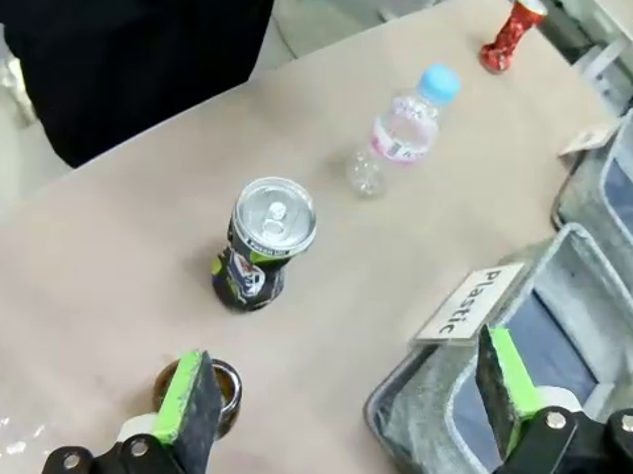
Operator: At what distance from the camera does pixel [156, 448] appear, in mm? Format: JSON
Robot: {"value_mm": 100}
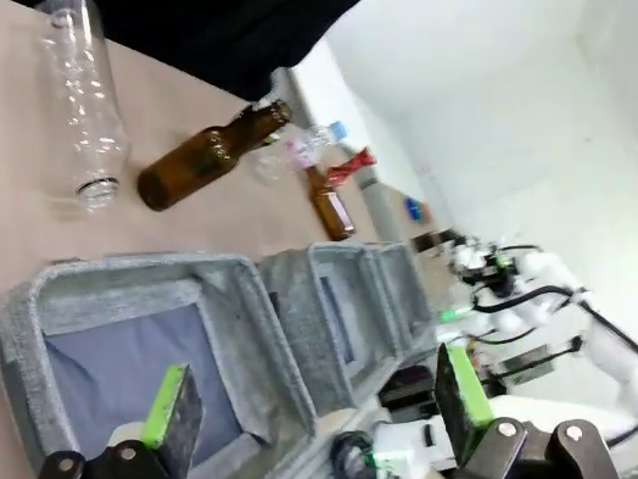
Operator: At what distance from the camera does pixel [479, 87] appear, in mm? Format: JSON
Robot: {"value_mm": 3447}
